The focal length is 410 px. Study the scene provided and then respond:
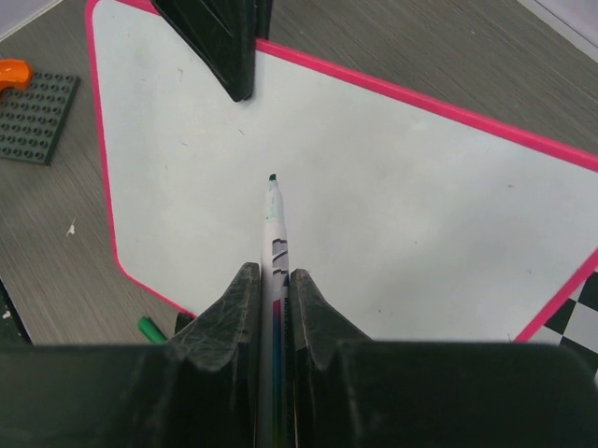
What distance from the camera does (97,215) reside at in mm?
471

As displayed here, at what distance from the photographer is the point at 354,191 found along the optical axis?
25.0cm

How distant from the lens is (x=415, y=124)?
215mm

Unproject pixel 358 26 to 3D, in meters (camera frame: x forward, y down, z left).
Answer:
(0.518, -0.252, -0.075)

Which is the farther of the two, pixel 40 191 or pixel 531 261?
pixel 40 191

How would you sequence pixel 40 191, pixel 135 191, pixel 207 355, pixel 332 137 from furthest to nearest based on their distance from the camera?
pixel 40 191 → pixel 135 191 → pixel 332 137 → pixel 207 355

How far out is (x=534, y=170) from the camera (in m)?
0.200

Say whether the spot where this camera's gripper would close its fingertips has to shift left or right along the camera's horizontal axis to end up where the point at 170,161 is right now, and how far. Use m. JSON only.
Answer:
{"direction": "left", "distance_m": 0.089}

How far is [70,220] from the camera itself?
471 millimetres

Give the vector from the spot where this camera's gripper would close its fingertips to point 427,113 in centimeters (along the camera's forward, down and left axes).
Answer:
(6.0, -7.6, -7.4)

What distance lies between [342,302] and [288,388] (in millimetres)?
202

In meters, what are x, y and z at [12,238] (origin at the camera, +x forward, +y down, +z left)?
(0.471, 0.017, 0.346)

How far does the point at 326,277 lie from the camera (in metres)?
0.294

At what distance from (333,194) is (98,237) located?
32.9 centimetres

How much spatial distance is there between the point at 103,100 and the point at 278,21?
1.020 feet

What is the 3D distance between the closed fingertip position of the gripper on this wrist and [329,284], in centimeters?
15.2

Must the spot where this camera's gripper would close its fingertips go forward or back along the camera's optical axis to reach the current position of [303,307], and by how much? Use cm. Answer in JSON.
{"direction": "back", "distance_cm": 4.6}

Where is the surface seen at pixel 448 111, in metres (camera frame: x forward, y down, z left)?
(0.204, -0.056, -0.074)

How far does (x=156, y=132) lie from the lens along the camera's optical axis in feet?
0.966

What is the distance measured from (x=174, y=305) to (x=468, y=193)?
296 millimetres

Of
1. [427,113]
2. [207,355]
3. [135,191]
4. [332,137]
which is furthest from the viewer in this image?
[135,191]

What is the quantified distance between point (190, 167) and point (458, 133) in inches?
7.29

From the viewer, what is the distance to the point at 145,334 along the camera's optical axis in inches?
16.58

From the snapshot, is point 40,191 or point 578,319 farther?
point 40,191

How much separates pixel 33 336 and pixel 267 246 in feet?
1.381

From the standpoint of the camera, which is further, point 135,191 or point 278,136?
point 135,191

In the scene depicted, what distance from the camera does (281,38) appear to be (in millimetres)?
523
